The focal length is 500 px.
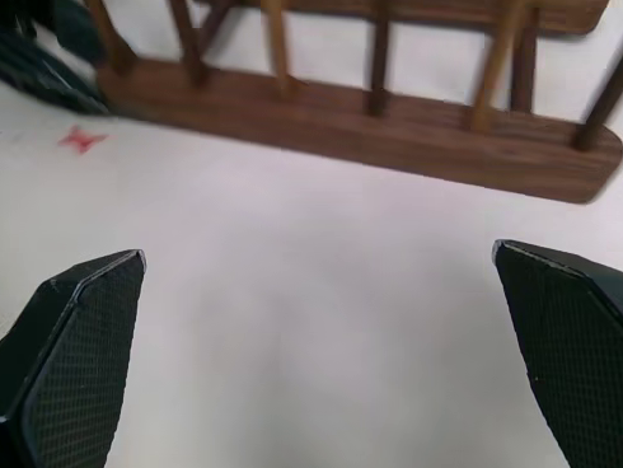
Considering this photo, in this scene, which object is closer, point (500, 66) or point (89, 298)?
point (89, 298)

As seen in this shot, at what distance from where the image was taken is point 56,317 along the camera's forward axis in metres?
0.066

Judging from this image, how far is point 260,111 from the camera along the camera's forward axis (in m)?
0.206

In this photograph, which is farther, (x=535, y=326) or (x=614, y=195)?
(x=614, y=195)

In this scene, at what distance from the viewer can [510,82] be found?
21.9 cm

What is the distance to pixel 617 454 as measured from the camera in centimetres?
6.9

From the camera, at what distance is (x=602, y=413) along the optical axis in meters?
0.073

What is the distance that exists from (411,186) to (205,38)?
0.427 feet

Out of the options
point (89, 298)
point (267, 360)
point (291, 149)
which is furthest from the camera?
point (291, 149)

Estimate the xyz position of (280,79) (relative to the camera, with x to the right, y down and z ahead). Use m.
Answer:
(-0.013, -0.062, 0.203)

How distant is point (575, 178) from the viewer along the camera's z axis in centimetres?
18.7

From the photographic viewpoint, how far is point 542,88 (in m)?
0.225

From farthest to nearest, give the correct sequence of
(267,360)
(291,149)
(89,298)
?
(291,149) → (267,360) → (89,298)

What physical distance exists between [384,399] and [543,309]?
2.89 inches

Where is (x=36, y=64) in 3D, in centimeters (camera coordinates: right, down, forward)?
(-12.6, -7.8, 22.0)

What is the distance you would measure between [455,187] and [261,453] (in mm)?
119

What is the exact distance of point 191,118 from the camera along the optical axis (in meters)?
0.218

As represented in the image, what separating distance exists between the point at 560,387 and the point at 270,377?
93 millimetres

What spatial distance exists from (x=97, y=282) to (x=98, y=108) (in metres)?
0.174

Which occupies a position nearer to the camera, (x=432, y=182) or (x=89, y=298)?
(x=89, y=298)

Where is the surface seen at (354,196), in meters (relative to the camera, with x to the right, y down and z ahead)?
(0.016, -0.014, 0.196)

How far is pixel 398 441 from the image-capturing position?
142 mm

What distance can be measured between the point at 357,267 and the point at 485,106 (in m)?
0.076
